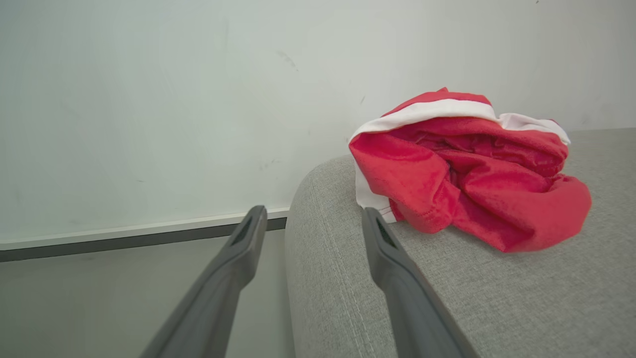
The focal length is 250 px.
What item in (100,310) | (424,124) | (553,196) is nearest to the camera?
(553,196)

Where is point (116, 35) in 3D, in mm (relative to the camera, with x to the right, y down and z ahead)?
(-336, -271, 387)

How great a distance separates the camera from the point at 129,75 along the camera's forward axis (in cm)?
42.4

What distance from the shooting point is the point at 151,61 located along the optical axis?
1.375 ft

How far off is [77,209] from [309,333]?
65.6 cm

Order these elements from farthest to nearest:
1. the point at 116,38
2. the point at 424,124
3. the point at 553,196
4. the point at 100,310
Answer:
the point at 100,310 > the point at 116,38 > the point at 424,124 > the point at 553,196

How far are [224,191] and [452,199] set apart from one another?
0.528 meters

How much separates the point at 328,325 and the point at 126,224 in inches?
24.91

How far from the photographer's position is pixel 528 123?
7.47 inches

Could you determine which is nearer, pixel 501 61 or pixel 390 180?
pixel 390 180

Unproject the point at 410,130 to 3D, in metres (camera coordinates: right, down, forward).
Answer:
(0.075, -0.056, 0.199)

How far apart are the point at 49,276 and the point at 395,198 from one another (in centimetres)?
78.8

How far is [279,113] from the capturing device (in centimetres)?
51.4

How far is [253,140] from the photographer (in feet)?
1.760

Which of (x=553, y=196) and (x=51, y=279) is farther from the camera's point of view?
(x=51, y=279)

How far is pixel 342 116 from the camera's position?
54.2 centimetres

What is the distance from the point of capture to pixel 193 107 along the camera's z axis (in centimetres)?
47.6

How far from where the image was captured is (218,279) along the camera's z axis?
0.235 ft

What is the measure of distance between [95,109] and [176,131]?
0.468ft

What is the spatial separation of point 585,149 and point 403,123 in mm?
274

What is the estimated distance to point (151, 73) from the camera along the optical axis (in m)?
0.428

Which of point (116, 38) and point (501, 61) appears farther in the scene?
point (501, 61)

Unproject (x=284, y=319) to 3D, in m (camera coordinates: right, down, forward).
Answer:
(-0.067, 0.243, 0.485)
